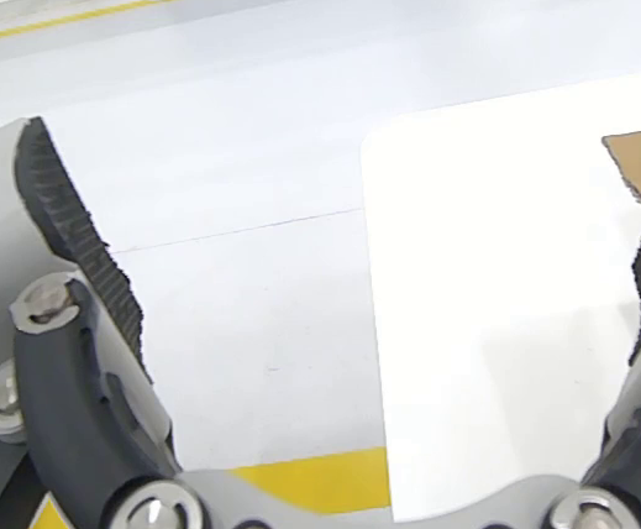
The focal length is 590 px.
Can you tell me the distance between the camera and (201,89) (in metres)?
2.015

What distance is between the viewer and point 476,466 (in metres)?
0.325

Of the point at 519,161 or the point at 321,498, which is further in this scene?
the point at 321,498

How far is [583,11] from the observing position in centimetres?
187.0

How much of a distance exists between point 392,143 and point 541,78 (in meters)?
1.357

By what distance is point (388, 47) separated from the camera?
1.959 m

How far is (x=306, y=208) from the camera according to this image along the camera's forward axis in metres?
1.503

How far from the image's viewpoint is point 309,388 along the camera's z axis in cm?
118.4

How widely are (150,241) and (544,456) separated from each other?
1.362 meters

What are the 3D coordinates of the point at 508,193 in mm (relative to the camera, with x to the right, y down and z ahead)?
(145, -53, 448)

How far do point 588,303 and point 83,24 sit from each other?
2859 millimetres

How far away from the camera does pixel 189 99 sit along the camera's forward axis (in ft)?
6.513

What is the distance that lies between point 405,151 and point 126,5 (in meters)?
2.676

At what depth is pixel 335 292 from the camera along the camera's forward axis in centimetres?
131.8

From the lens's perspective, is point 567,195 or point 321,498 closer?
point 567,195

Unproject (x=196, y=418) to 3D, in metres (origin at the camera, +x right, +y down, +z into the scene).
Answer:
(-0.229, 0.282, 1.205)

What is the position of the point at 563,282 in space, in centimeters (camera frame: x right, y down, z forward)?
(15.9, 1.3, 38.6)

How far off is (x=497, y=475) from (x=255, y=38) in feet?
7.029

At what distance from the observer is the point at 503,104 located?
52.0 centimetres

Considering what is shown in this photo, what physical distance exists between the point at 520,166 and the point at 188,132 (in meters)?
1.536
